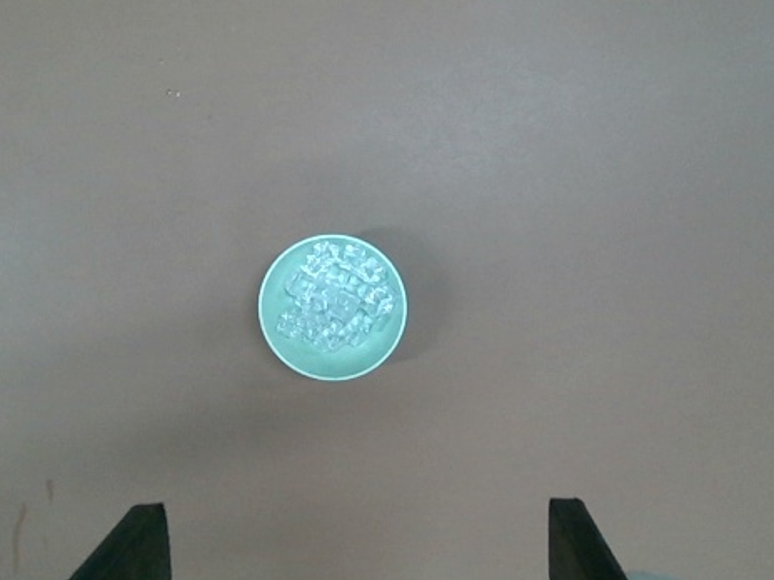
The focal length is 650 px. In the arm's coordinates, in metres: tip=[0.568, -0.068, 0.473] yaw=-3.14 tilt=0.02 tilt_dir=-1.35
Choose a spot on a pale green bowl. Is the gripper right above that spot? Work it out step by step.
Pale green bowl: pixel (352, 362)
Going straight down, the gripper lands at: (388, 295)
Error right in the image: about -0.034 m
Error up in the image: about -0.063 m
Image right, in the arm's axes = (cos(yaw), sin(yaw)) = (cos(-3.14), sin(-3.14)) = (-1.000, -0.002)
Image up, in the arm's axes = (-sin(yaw), cos(yaw)) = (0.002, -1.000)
Move = error right * image right + error up * image up = -0.034 * (-1.000, -0.002) + (-0.063) * (0.002, -1.000) = (0.034, 0.063) m
New position = tip + move = (0.568, -0.068) + (0.034, 0.063) = (0.602, -0.005) m
Distance to move = sqrt(0.034^2 + 0.063^2) = 0.072 m
Lined up (within 0.02 m)? 0.072 >= 0.02, so no
